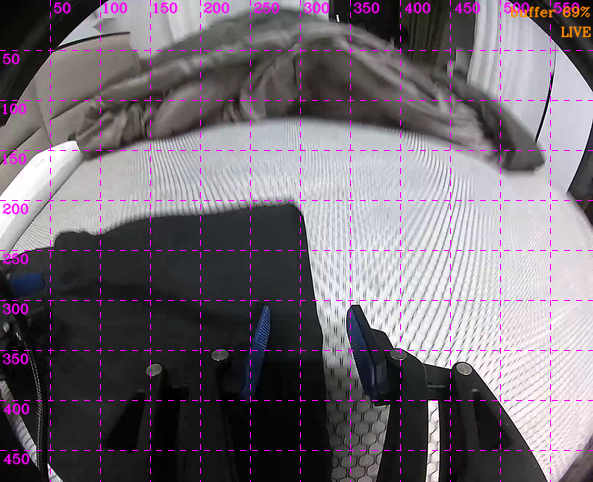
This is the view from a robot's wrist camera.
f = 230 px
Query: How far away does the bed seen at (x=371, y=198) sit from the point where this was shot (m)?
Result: 0.262
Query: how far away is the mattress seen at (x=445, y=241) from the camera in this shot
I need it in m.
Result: 0.220
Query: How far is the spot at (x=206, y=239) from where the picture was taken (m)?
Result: 0.201
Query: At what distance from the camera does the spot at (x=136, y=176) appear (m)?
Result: 0.294
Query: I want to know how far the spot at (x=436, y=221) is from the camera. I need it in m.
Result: 0.242
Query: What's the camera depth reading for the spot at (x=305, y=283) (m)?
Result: 0.179
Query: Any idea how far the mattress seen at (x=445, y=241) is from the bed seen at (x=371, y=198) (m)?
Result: 0.102
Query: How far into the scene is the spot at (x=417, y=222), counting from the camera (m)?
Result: 0.236
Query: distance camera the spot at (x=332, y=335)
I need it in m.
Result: 0.153
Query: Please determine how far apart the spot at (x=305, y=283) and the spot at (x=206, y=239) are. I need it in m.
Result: 0.102
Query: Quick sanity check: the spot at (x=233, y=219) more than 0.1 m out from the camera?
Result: Yes
